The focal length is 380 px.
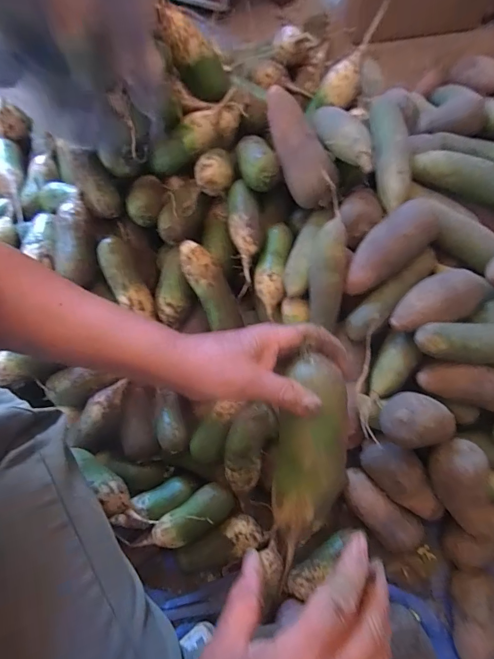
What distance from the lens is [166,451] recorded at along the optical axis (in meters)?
0.604

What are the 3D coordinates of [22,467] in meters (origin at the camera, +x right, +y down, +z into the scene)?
(-0.192, 0.121, 0.323)

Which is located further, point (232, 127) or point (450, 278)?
point (232, 127)

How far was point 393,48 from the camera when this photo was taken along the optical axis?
104.0 centimetres

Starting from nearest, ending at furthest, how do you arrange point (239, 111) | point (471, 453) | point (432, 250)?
point (471, 453) < point (432, 250) < point (239, 111)

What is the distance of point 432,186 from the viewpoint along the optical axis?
24.81 inches

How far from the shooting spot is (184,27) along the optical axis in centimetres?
68.3

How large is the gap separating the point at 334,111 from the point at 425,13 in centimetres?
78.0

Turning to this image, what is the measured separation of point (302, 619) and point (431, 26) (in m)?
1.428

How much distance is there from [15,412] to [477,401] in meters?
0.558

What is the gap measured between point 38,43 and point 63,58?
1.08 inches

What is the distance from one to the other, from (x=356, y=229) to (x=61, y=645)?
594mm

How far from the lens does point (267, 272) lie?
25.35 inches

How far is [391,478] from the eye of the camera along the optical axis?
51.9 centimetres

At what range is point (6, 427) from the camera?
0.345 metres

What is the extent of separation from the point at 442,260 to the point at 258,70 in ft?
1.719

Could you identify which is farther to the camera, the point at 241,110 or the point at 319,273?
the point at 241,110

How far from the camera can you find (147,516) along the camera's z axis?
58.5 centimetres

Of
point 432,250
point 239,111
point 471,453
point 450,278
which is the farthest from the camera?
point 239,111

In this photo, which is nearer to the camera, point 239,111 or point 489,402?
point 489,402

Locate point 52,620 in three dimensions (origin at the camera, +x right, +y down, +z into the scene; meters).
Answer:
(-0.132, 0.198, 0.238)

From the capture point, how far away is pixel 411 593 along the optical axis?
524mm

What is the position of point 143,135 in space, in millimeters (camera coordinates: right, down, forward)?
(-161, -298, 666)
